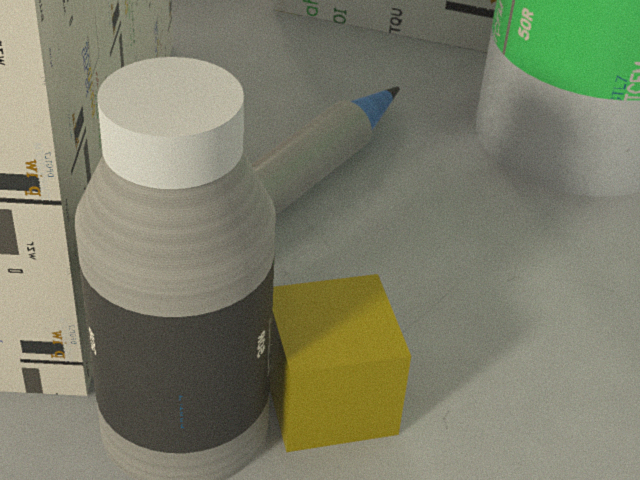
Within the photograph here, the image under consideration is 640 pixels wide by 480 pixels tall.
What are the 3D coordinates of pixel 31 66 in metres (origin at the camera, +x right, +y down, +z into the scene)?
(-0.061, -0.036, 0.224)

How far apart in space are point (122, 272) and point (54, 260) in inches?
1.64

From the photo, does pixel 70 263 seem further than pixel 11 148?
Yes

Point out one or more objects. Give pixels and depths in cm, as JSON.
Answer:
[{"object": "bottle", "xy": [177, 274], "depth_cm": 22.4}]

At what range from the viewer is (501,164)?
1.264 ft

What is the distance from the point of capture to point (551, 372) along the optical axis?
12.16 inches

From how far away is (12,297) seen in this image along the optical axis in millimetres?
268

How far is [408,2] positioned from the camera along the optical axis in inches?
17.35

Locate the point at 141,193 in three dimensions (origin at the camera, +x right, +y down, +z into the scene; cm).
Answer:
(-3.7, -1.0, 21.9)

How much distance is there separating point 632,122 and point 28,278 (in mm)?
204

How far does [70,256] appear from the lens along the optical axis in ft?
0.86

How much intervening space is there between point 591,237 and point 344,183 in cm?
8.6

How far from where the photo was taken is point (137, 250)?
8.77 inches

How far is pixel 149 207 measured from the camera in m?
0.22

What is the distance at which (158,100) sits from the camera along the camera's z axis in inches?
8.59

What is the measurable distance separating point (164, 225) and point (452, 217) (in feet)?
0.53

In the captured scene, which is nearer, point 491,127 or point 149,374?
point 149,374
